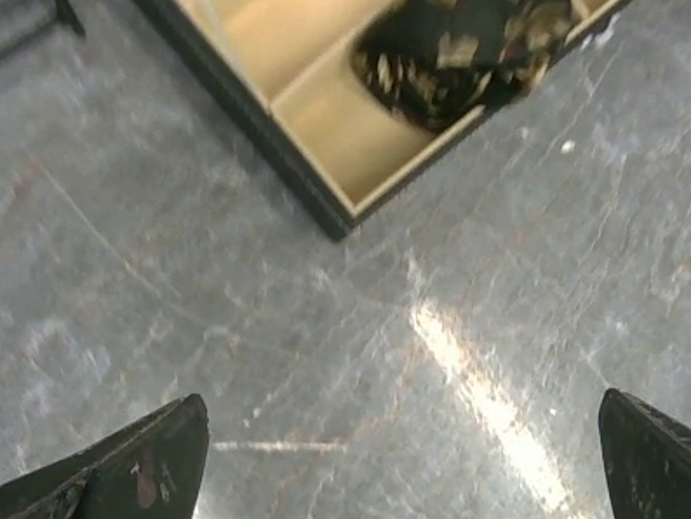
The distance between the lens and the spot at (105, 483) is 10 centimetres.
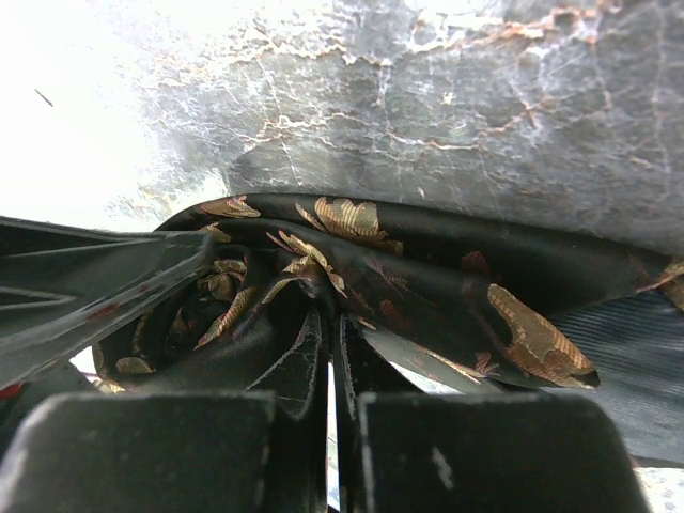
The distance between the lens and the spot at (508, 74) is 6 centimetres.
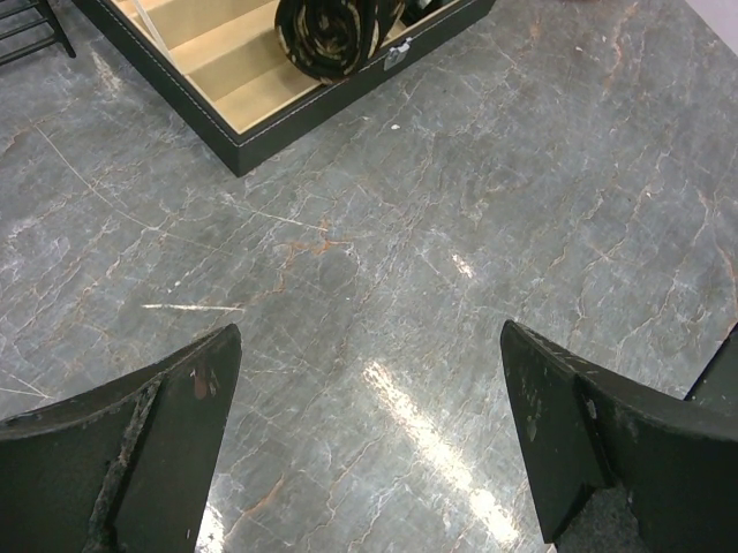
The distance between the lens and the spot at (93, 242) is 31 centimetres.
